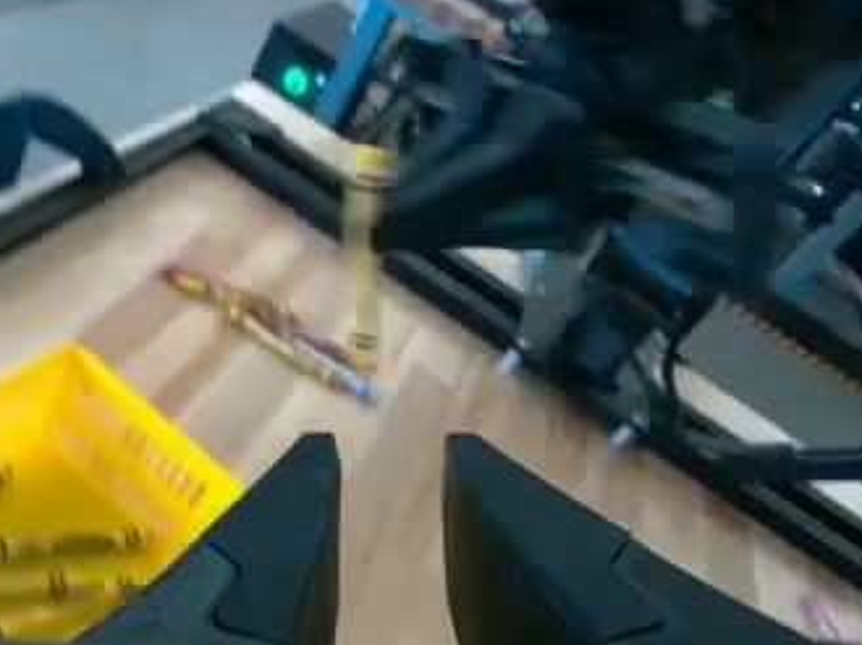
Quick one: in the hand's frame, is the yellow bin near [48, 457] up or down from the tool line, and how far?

0.143 m down

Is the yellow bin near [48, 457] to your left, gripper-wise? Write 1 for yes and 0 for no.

1

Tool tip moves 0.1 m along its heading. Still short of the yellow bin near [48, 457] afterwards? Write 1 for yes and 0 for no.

1

